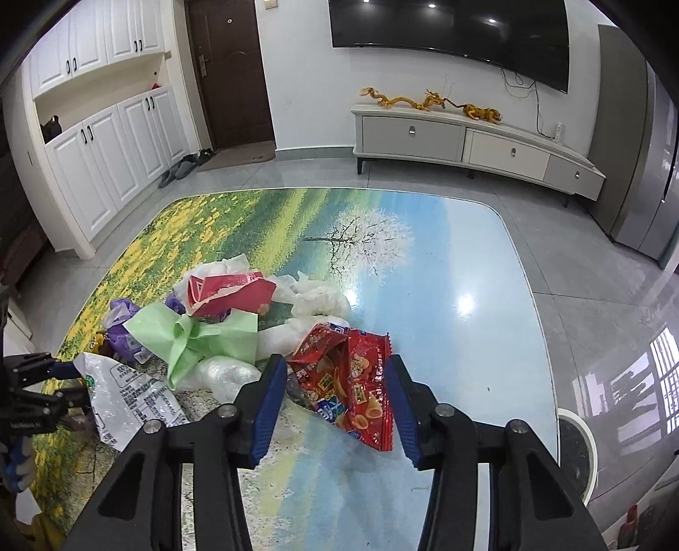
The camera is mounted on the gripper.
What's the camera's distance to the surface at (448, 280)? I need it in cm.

Close to 24 cm.

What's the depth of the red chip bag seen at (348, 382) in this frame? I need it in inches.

About 5 in.

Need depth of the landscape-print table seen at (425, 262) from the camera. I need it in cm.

Roughly 26 cm from the viewpoint.

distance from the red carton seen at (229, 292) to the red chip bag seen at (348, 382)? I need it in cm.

11 cm or so.

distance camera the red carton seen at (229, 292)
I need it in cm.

Looks like 18 cm.

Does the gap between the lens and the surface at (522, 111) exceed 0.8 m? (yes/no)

yes

